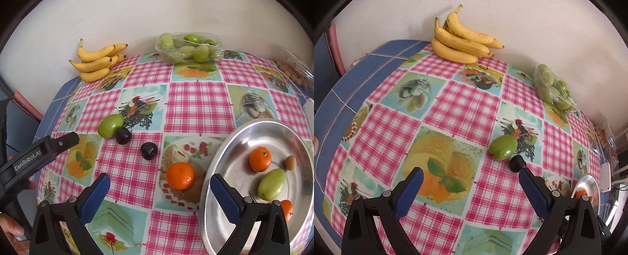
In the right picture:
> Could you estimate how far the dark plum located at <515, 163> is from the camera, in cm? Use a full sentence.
The camera sees the dark plum located at <515, 163> at a depth of 18.1 cm.
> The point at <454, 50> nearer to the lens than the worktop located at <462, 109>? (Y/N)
N.
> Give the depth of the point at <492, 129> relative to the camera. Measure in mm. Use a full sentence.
The depth of the point at <492, 129> is 222 mm.
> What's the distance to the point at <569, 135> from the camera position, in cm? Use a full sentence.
The point at <569, 135> sits 26.5 cm from the camera.
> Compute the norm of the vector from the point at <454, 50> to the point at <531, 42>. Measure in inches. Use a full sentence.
distance from the point at <454, 50> to the point at <531, 42> is roughly 9.8 in
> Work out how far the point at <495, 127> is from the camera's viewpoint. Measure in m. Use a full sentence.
The z-distance from the camera to the point at <495, 127> is 0.226 m.
